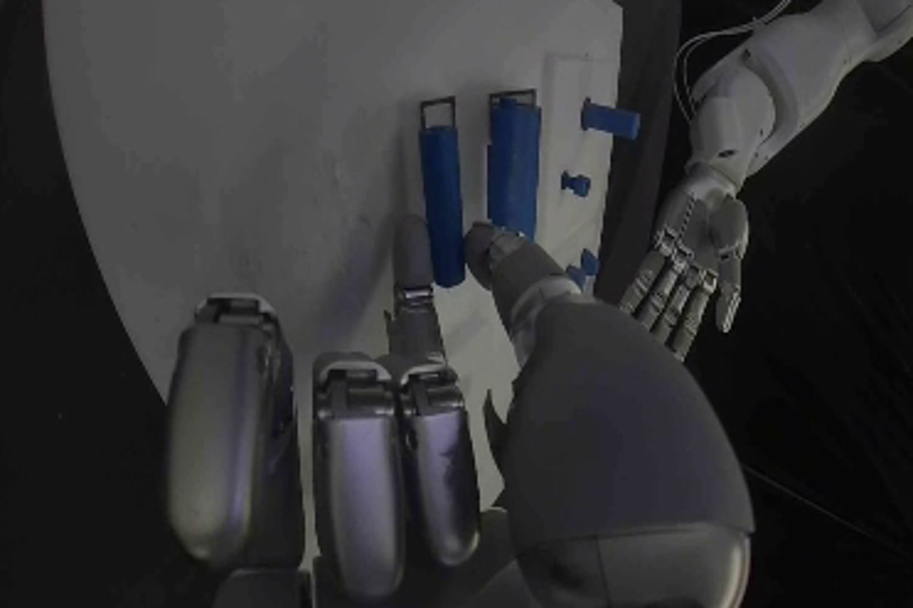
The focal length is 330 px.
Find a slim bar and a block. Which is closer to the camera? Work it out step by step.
Slim bar: at (439, 185), depth: about 12.8 cm
Block: at (508, 163), depth: about 15.1 cm
Compare the depths: 12.8 < 15.1
Closer: slim bar
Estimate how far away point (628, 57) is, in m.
0.311
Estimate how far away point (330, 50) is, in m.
0.095
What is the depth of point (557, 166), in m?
0.230
